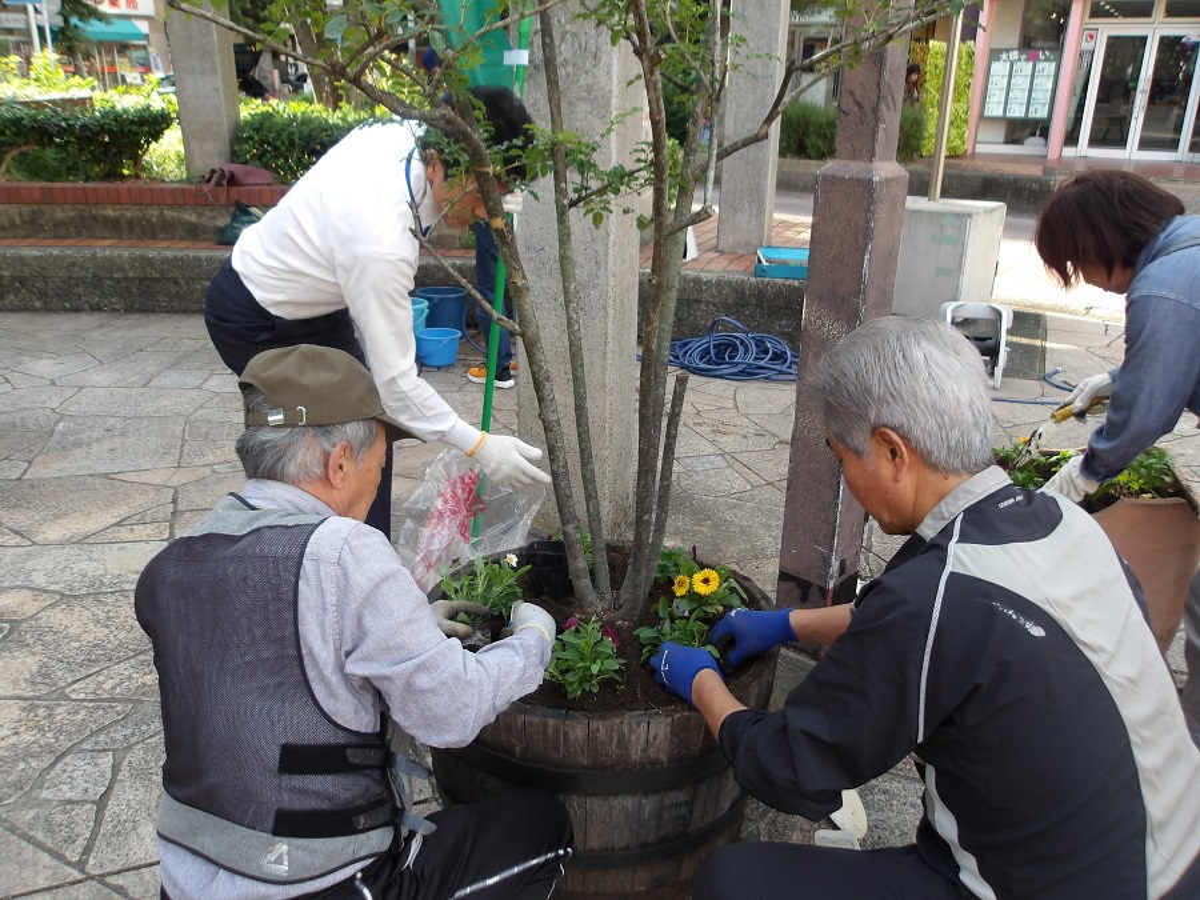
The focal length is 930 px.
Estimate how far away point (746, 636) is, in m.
1.532
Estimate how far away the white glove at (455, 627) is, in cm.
165.2
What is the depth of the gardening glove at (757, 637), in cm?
158.5
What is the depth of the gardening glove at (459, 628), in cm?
165.2
